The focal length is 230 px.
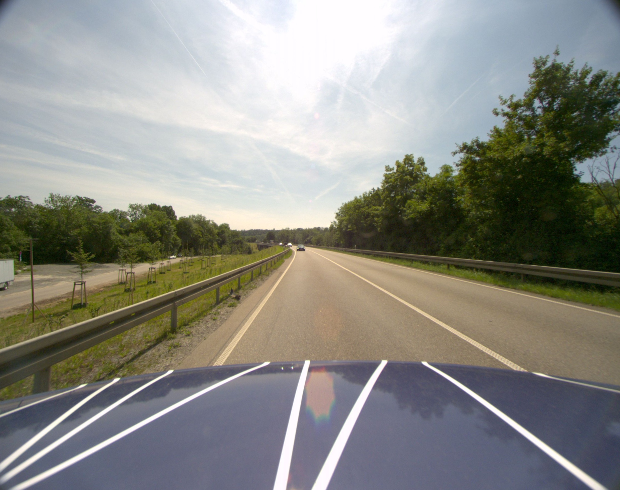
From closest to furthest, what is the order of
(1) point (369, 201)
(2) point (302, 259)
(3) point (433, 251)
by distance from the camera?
(3) point (433, 251), (2) point (302, 259), (1) point (369, 201)

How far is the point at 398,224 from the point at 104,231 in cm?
7091

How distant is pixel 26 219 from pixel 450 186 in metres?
80.3

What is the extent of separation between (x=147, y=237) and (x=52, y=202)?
857 inches

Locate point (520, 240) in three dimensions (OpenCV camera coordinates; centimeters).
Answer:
(1011, -19, 1105)

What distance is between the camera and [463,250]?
46.3 ft

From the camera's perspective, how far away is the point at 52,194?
5744 cm

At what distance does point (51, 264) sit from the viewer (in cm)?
5205

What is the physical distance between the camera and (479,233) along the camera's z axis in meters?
14.4

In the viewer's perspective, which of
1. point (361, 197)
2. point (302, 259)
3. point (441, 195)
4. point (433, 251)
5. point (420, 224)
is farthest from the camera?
point (361, 197)

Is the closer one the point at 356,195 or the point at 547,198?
the point at 547,198

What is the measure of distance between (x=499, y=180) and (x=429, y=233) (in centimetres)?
1037

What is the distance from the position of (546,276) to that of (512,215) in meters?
5.27

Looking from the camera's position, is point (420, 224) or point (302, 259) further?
point (302, 259)

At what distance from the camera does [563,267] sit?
8931 millimetres

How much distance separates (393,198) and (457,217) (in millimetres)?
8893

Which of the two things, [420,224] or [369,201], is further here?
[369,201]

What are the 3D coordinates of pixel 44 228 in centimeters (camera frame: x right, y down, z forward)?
(-6505, -393, 5524)

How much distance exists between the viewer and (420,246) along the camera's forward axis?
65.5 feet

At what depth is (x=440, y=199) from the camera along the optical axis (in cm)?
1641

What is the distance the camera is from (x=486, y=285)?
335 inches

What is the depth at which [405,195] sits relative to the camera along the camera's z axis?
1036 inches

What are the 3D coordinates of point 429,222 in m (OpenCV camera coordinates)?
(9.67, -1.77, 18.46)
